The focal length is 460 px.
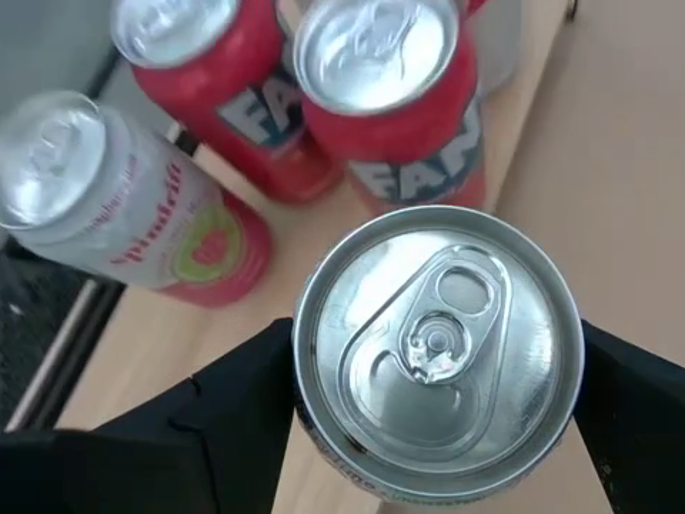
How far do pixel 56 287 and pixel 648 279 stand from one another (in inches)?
31.54

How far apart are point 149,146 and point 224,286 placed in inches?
3.44

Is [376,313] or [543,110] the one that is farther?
[543,110]

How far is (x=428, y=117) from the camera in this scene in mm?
153

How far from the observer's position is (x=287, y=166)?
23.6 cm

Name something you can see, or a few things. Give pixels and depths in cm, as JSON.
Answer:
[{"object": "can", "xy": [437, 347], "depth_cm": 8.6}]

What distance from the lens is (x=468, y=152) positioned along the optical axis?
0.598ft

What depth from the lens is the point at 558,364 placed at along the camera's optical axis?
8.4cm

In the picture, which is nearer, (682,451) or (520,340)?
(682,451)

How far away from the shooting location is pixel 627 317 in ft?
0.838

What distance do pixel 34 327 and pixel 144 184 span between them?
697 mm

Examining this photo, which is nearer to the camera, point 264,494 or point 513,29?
point 264,494

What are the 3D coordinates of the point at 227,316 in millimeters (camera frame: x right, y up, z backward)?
(-66, -35, -278)

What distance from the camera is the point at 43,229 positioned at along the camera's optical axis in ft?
0.578

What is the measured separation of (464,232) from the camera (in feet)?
0.308

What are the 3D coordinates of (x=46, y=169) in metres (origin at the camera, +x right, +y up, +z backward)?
(-0.109, 0.032, -0.182)

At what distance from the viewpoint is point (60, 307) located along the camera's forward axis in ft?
2.433

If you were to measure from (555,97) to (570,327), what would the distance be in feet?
0.941
